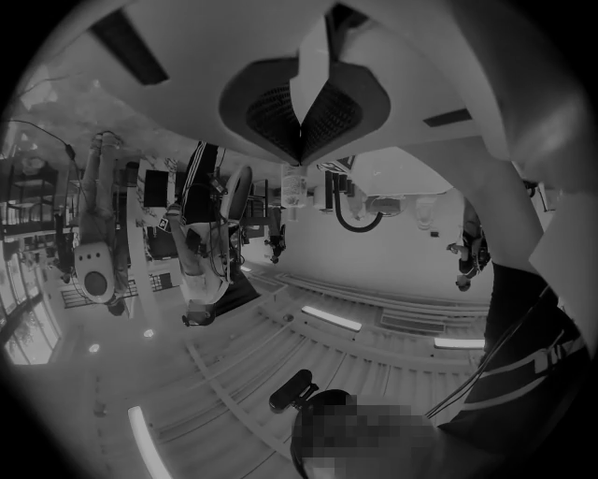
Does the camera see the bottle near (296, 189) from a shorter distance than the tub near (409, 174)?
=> yep
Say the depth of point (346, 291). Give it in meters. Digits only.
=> 3.32
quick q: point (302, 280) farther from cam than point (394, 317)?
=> yep
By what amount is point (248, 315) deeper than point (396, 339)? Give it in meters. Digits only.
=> 0.84
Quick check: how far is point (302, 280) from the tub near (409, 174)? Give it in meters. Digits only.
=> 3.86
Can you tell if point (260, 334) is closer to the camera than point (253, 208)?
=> yep
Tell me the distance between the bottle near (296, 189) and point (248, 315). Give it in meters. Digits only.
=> 3.28
